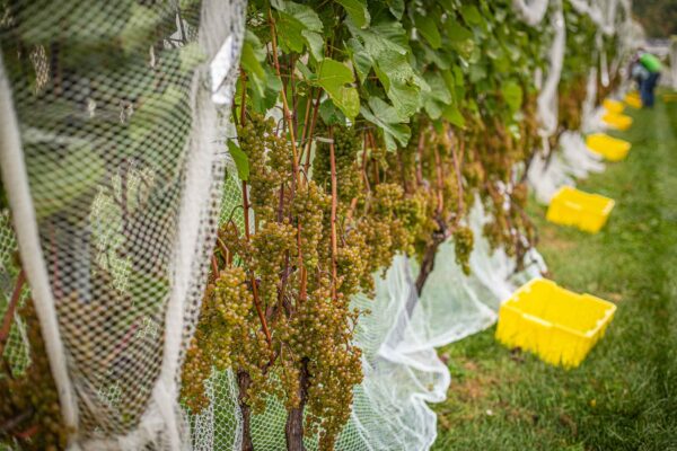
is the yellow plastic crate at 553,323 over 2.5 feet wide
no
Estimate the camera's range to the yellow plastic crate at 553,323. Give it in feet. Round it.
around 13 feet
